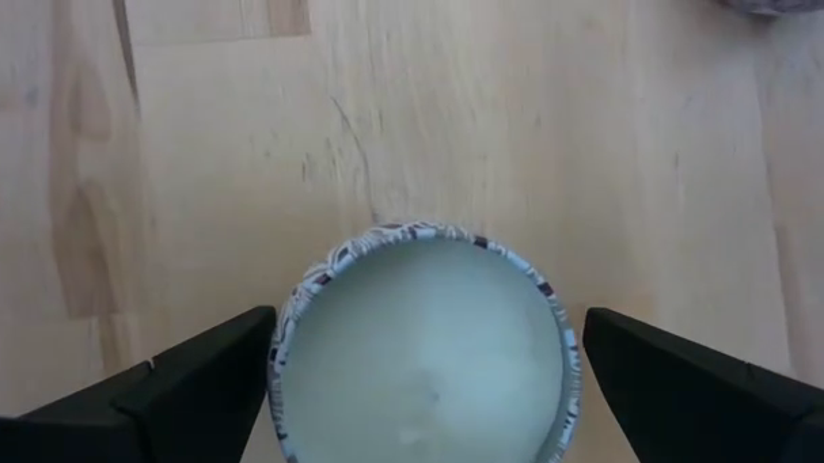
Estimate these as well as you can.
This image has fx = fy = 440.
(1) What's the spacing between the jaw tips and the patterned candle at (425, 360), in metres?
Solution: roughly 0.009 metres
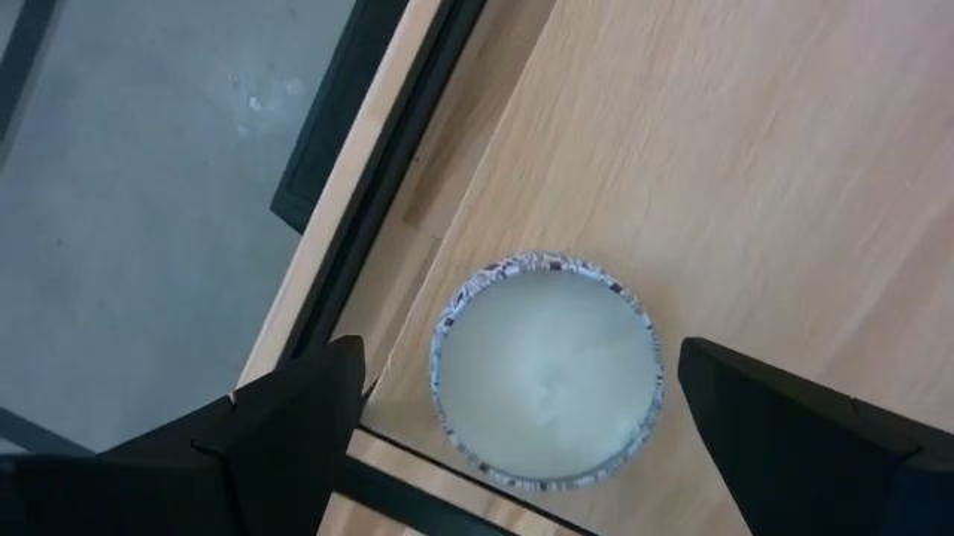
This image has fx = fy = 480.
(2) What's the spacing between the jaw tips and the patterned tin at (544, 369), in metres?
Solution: roughly 0.026 metres
